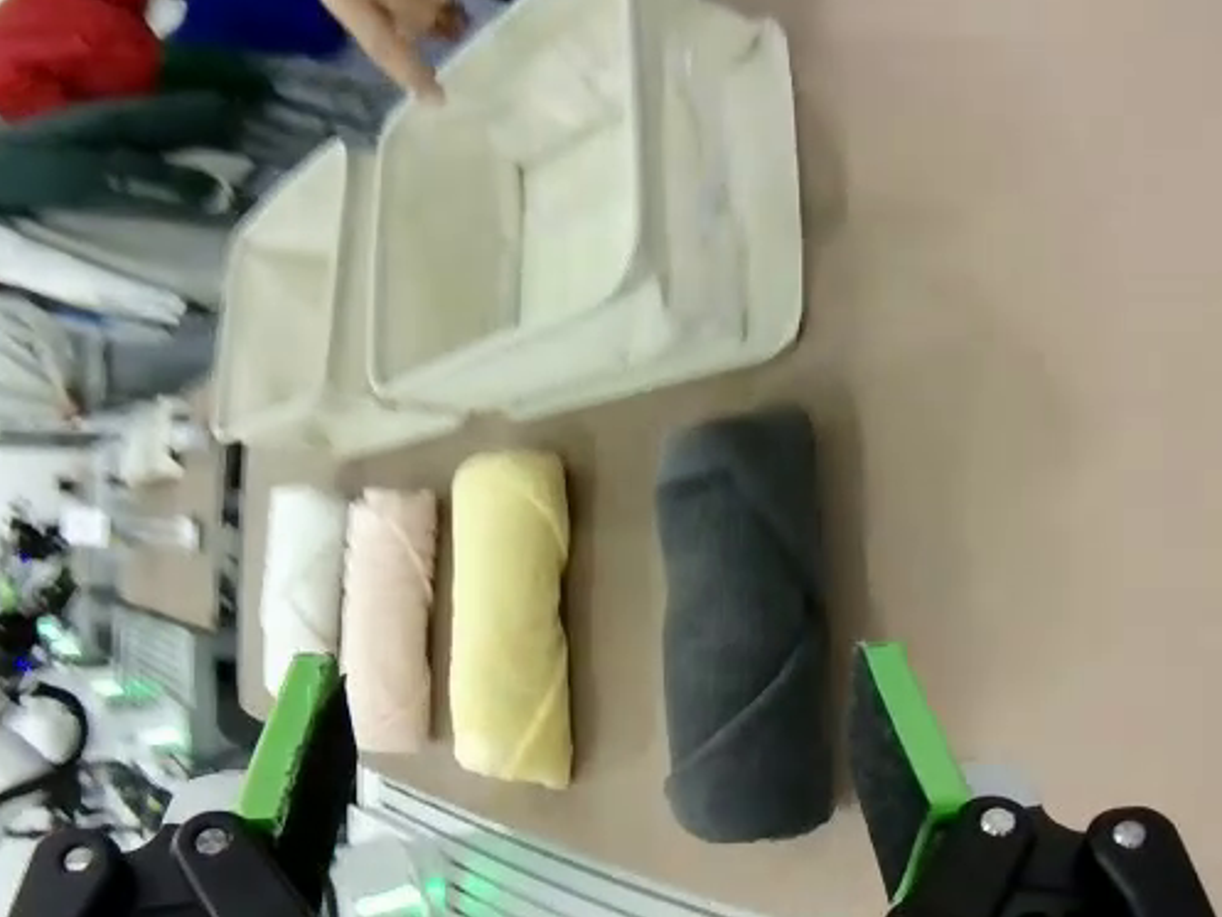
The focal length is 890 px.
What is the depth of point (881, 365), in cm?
43.6
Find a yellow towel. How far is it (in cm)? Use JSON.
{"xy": [510, 502], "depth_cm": 56.9}
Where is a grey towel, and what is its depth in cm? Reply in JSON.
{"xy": [741, 478], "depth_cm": 41.5}
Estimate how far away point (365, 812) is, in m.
1.085
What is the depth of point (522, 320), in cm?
67.0
